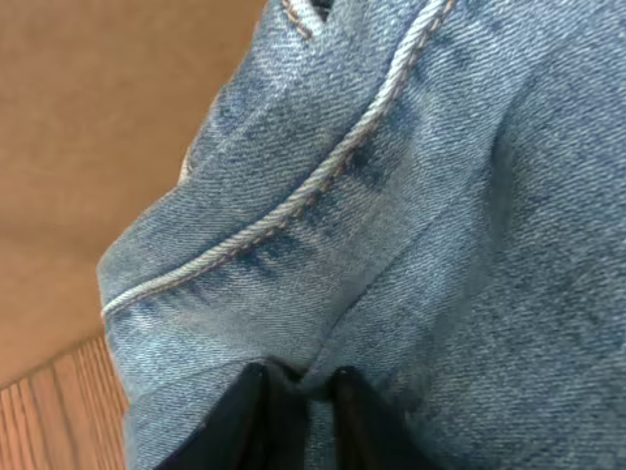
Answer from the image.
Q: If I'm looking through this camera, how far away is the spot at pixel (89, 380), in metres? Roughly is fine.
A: The depth is 0.22 metres.
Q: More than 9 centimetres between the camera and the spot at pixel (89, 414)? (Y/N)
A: Y
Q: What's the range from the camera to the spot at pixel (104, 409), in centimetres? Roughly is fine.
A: Approximately 21 centimetres.
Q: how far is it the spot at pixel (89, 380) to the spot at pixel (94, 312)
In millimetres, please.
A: The distance is about 37 millimetres.
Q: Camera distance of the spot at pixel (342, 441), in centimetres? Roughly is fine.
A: Its depth is about 6 centimetres.
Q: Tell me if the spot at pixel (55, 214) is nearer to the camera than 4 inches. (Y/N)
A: N
